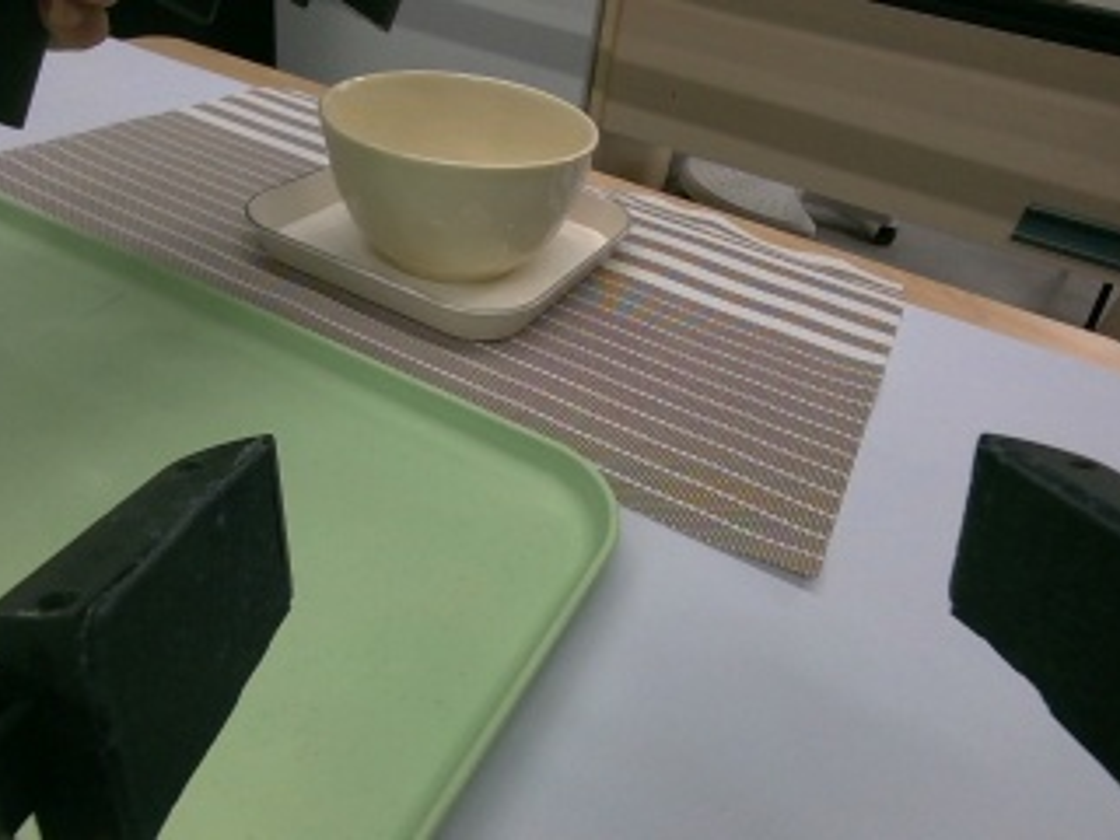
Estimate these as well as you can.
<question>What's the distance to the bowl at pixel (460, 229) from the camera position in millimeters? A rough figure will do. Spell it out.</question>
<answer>three hundred eight millimetres</answer>
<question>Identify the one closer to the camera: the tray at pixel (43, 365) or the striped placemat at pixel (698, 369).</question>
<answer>the tray</answer>
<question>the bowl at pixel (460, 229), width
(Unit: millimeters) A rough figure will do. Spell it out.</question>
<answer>one hundred three millimetres</answer>
